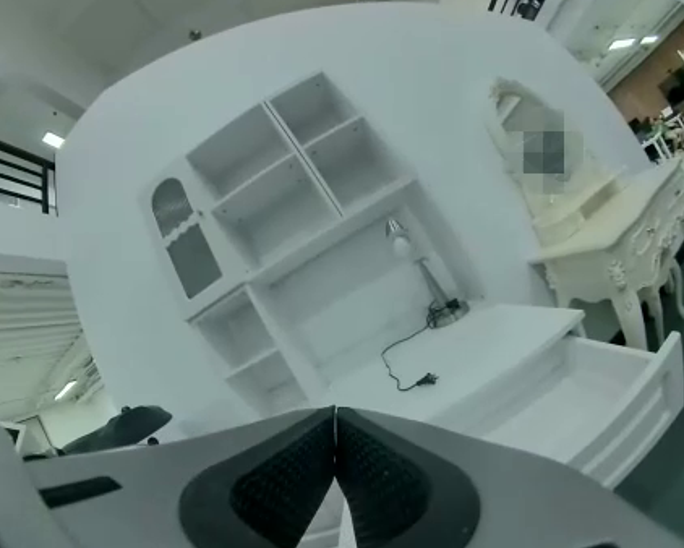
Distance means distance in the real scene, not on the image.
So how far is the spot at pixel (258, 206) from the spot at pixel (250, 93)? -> ~72.7cm
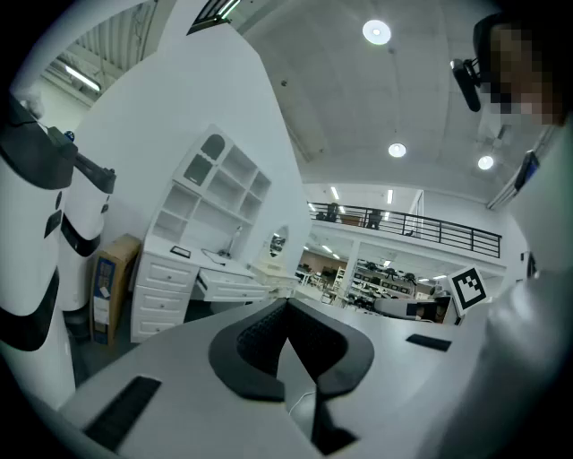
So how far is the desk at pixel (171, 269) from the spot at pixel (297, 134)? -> ~604.4cm
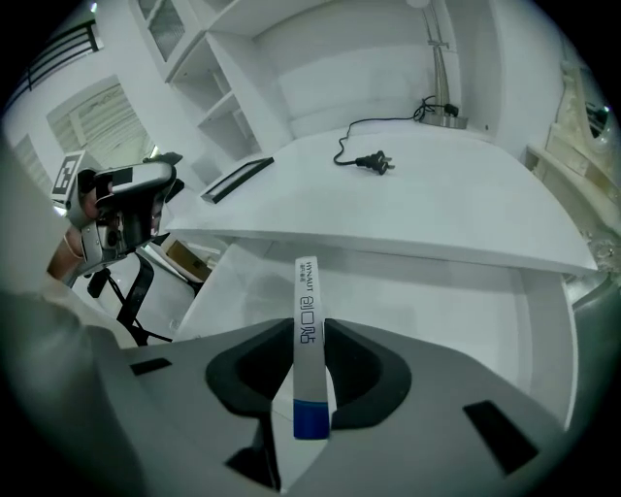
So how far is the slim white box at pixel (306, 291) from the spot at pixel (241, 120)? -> ~87.4cm
